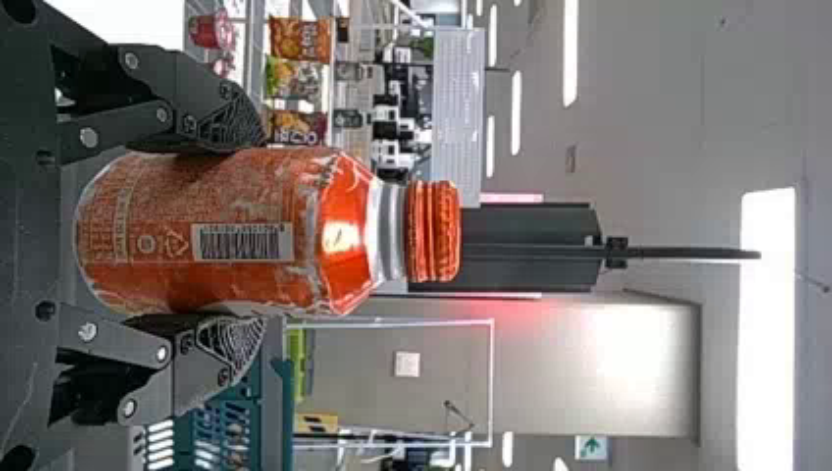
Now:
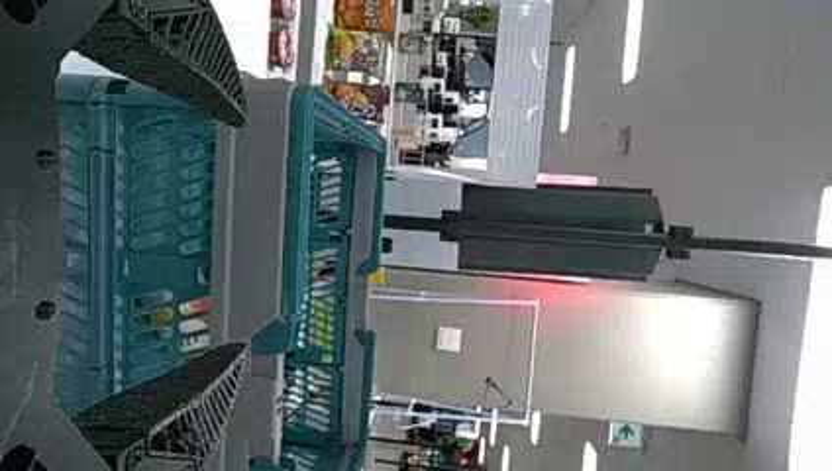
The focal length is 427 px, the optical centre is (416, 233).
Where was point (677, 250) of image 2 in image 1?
[615, 260]
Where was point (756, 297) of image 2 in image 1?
[696, 301]
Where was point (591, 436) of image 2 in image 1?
[561, 452]
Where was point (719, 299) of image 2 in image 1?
[661, 305]
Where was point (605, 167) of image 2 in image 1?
[555, 185]
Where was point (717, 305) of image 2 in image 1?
[660, 311]
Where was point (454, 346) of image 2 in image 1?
[413, 371]
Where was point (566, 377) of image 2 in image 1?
[525, 394]
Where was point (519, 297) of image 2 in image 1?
[473, 317]
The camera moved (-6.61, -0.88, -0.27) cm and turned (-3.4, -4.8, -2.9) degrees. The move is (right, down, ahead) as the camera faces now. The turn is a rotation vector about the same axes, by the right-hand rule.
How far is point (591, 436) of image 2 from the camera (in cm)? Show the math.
Same point in image 1: (561, 452)
Lens distortion: small
With the camera's turn undone = (561, 452) rotated by (3.4, 4.8, 2.9) degrees = (586, 435)
Parallax in x = 586 − 591 = -5 px, too small to triangulate
Depth by eye ≈ 364.5 cm
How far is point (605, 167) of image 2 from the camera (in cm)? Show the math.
Same point in image 1: (555, 185)
Lens distortion: small
With the camera's turn undone = (555, 185) rotated by (3.4, 4.8, 2.9) degrees = (600, 166)
Parallax in x = 600 − 605 = -5 px, too small to triangulate
Depth by eye ≈ 412.9 cm
